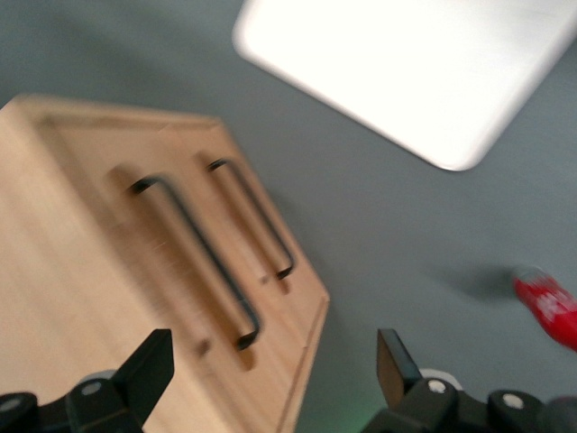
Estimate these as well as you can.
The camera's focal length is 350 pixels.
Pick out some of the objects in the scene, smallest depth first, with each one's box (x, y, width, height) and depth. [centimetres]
1. wooden cabinet: [0, 97, 328, 336], 25.6 cm
2. red bottle: [513, 267, 64, 84], 42.5 cm
3. white tray: [234, 0, 343, 170], 46.3 cm

